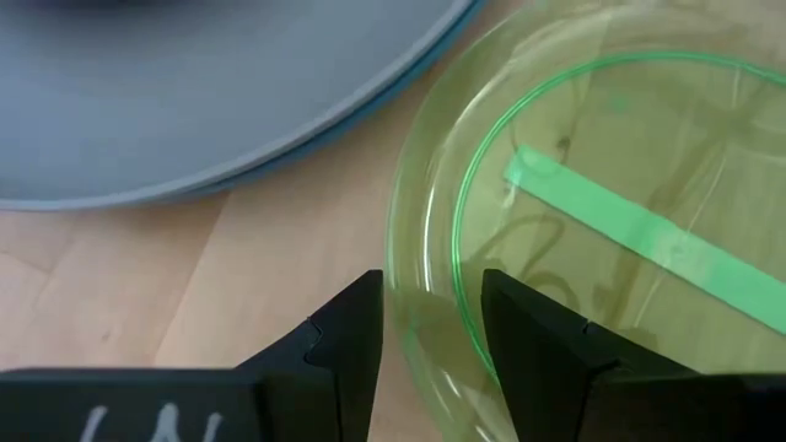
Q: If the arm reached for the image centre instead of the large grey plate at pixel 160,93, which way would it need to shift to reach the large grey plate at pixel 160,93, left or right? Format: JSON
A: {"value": "left"}
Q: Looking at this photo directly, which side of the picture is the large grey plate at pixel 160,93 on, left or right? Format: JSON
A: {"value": "left"}
